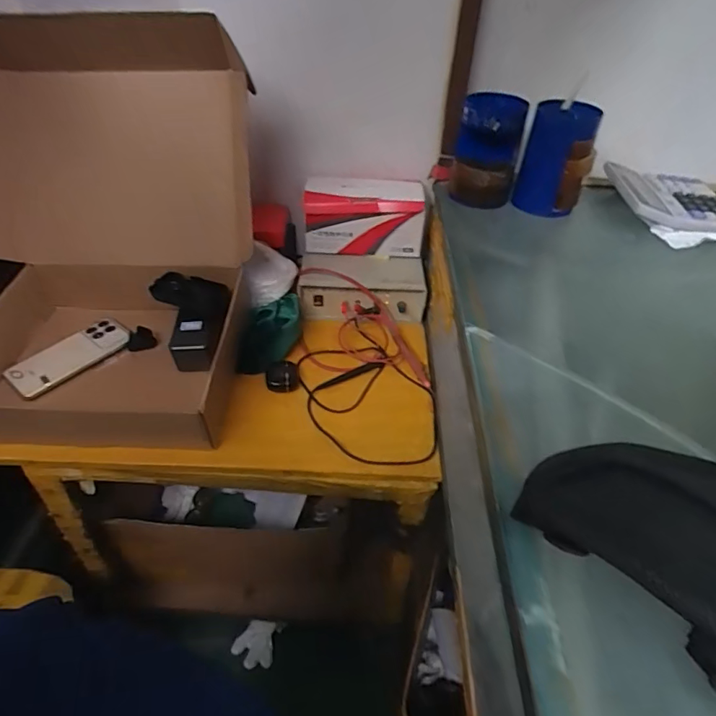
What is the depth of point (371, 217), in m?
0.772
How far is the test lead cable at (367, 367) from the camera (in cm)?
69.4
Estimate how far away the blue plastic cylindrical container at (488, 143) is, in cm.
70.4
